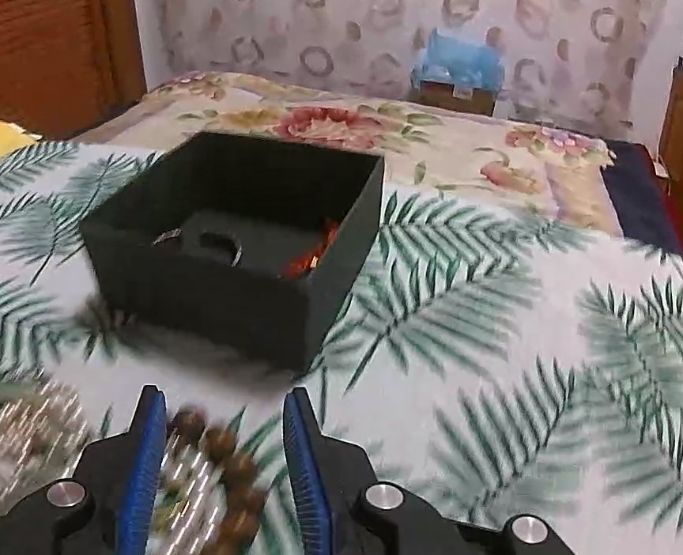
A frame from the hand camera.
The z-distance from the camera to the surface at x=79, y=439 is 7.0 in.
The surface at x=504, y=142 and the surface at x=439, y=42 differ in depth, and the closer of them is the surface at x=504, y=142.
In this image, the depth of the surface at x=155, y=175 is roughly 10.8 in.
The surface at x=504, y=142 and the surface at x=430, y=459 are 46.2 in apart.
From the surface at x=155, y=175 to the surface at x=201, y=537 it is 8.2 in.
